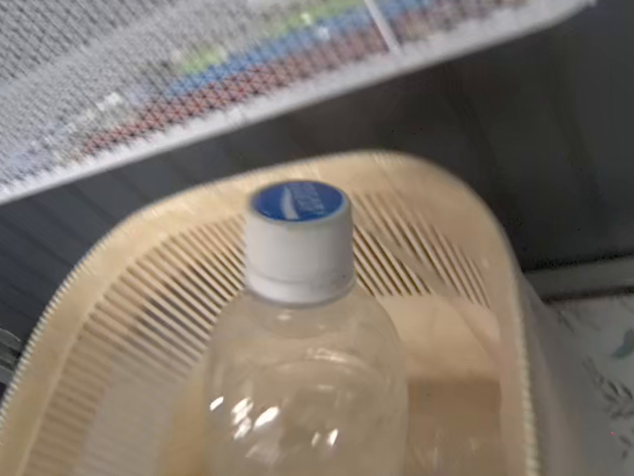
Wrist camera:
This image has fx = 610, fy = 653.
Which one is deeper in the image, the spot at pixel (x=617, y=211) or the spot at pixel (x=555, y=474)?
The spot at pixel (x=617, y=211).
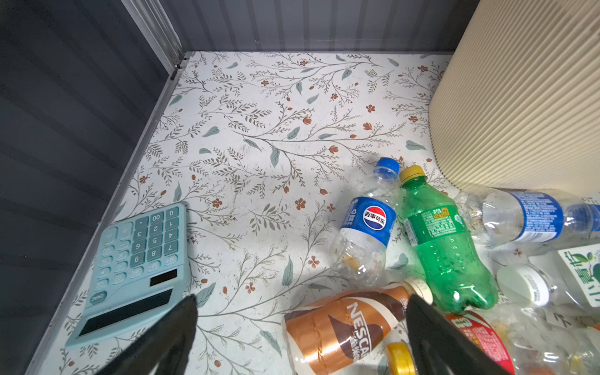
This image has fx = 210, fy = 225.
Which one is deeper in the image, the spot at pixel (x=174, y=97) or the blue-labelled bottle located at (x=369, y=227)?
The spot at pixel (x=174, y=97).
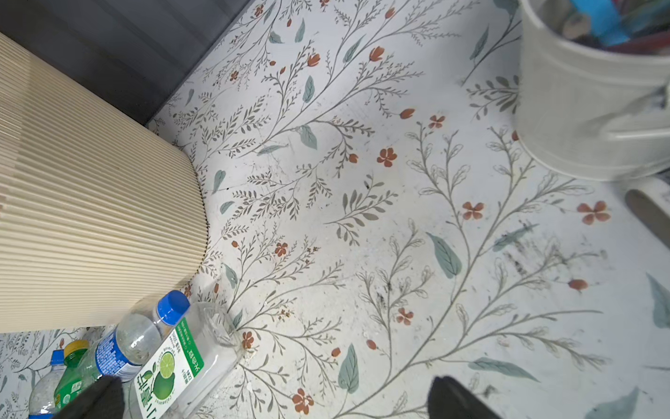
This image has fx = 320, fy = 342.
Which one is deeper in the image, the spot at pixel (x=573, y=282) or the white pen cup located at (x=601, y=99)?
The spot at pixel (x=573, y=282).
